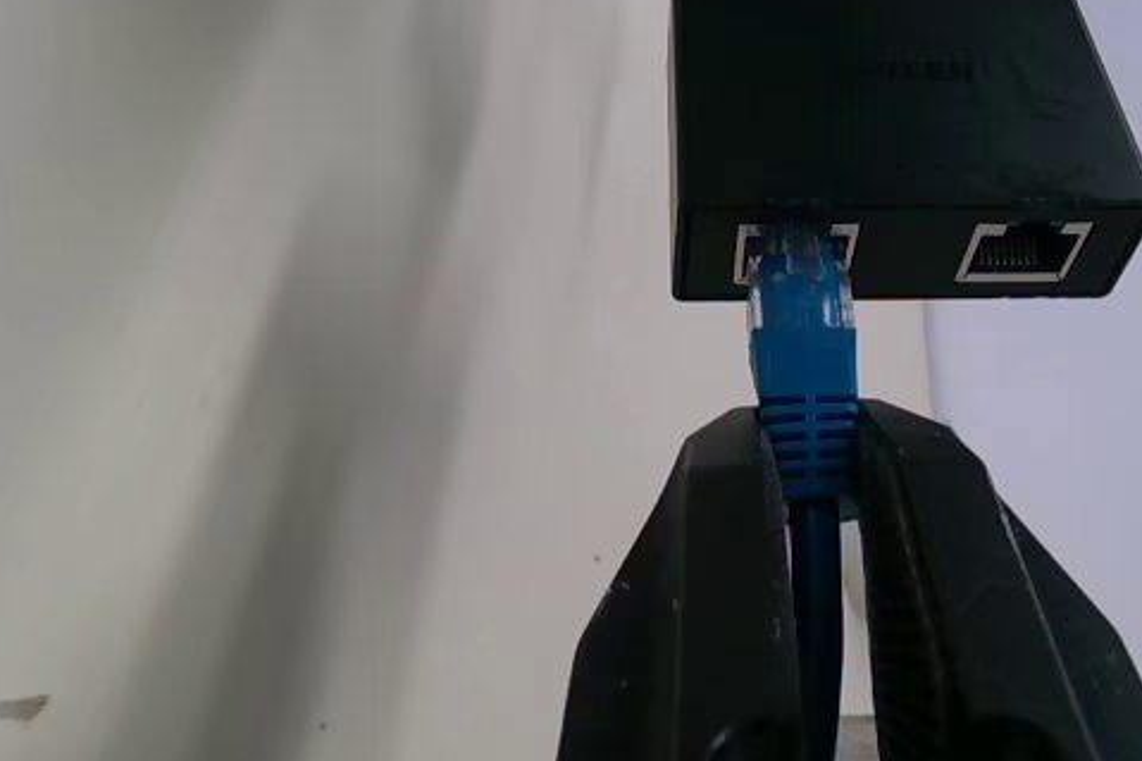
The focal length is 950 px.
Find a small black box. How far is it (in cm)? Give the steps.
Pixel: (928, 113)
Opposite edges: (673, 132), (1128, 132)
Size in pixels = 1128 - 673 = 455 px
True size: about 5.5 cm
Depth = focal length * true size / size in pixels = 950 * 5.5 / 455 = 11.5 cm
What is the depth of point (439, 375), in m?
0.206
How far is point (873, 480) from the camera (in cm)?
8.4
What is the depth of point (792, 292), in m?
0.100
